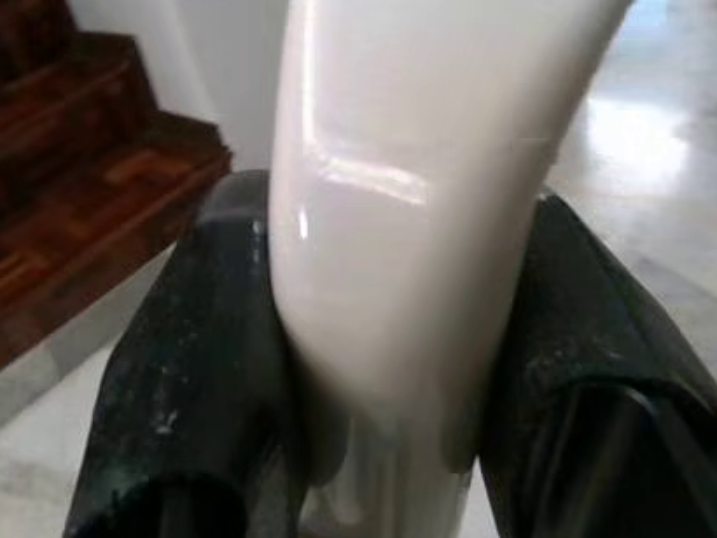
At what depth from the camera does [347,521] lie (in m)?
0.075

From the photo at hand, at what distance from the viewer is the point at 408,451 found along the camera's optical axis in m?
0.069

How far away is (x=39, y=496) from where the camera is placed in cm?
101.0

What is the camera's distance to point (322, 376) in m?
0.064

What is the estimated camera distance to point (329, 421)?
0.067 m

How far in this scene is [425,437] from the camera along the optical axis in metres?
0.068

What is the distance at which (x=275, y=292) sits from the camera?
6.4 centimetres

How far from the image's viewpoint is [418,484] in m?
0.073

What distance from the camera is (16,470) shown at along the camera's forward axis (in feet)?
3.458

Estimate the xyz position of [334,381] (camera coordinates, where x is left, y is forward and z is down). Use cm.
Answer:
(0.2, 6.4, 1.0)
